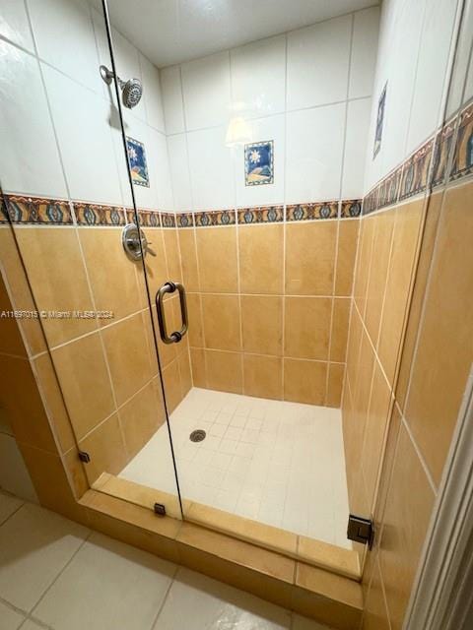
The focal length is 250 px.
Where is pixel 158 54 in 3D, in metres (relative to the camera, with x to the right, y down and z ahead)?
(-0.36, -1.21, 1.16)

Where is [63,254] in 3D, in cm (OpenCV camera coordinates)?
(-61, -21, 88)

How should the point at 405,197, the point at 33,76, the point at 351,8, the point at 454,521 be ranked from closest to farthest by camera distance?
1. the point at 454,521
2. the point at 405,197
3. the point at 33,76
4. the point at 351,8

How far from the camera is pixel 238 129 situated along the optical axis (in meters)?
1.22

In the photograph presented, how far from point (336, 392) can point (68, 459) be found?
135cm

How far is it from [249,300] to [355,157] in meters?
0.85

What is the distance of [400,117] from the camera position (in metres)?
0.64

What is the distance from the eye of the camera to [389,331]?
2.03ft

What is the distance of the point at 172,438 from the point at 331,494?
2.72 ft

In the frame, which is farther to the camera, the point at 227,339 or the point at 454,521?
the point at 227,339

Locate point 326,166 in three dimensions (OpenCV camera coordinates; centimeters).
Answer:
(42, -69, 116)

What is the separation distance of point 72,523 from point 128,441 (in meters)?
0.34

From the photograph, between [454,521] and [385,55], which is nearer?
[454,521]

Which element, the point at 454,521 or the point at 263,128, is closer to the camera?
the point at 454,521

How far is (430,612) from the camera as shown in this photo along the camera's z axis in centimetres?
33

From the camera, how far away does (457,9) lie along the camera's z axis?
37 cm

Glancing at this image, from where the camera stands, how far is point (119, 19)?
0.98 metres

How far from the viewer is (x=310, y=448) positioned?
1271mm

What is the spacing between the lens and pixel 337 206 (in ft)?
3.92

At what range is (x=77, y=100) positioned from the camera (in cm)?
89

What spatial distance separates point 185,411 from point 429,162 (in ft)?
5.20

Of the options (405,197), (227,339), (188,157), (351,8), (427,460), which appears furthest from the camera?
(227,339)

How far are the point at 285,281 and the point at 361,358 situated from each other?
1.92 ft
